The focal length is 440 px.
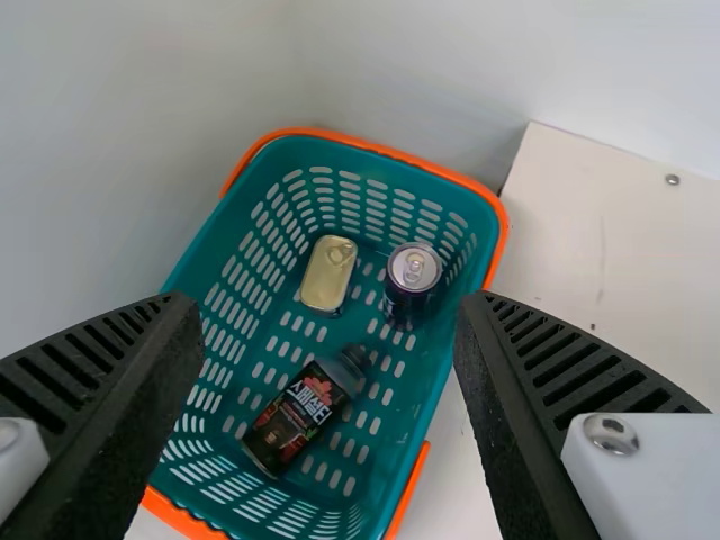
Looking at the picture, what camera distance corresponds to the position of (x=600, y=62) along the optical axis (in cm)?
43.3

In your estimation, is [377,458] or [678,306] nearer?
[678,306]

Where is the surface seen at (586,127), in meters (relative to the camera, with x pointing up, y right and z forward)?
(0.156, 0.261, 0.501)

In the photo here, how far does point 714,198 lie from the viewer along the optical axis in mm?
477

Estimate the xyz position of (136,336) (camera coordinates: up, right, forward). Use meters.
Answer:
(-0.016, -0.050, 0.097)

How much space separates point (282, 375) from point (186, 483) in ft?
0.633

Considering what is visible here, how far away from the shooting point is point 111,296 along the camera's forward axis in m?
0.456

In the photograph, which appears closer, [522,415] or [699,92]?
[522,415]

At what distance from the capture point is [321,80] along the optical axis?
0.613 m

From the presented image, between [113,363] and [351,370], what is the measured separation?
437 millimetres

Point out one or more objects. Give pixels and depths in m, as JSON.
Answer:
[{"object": "coffee bottle", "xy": [299, 422], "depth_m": 0.466}]

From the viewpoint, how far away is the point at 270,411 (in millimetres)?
478

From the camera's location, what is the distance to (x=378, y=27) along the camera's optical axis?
1.658 ft

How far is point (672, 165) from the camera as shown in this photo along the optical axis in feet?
1.625

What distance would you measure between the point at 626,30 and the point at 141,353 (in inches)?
19.05

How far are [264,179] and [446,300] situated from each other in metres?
0.237

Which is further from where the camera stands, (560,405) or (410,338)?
(410,338)

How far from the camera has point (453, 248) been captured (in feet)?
1.692
